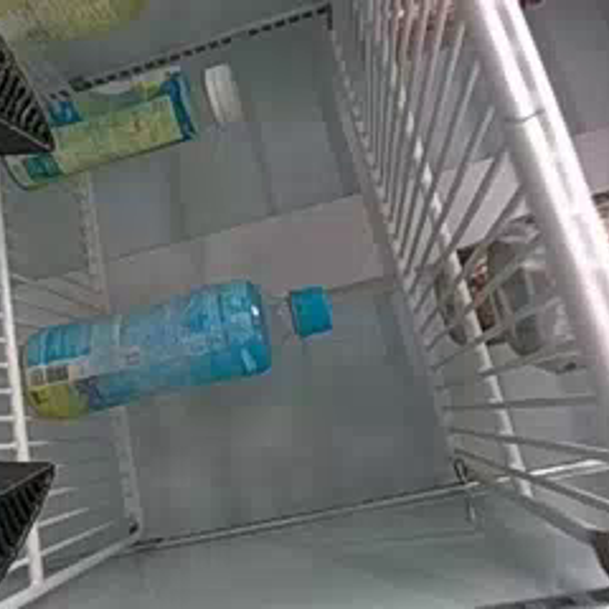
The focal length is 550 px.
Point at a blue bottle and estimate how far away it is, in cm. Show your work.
Location: (194, 341)
Edges: (26, 379), (327, 308)
Size in pixels = √((327 − 26)² + (379 − 308)²) = 309 px
Actual size ≈ 20.0 cm
Depth = focal length × actual size / size in pixels = 550 × 20.0 / 309 = 35.6 cm
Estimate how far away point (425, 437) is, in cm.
47.7
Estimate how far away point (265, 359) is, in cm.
35.0
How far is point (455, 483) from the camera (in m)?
0.440
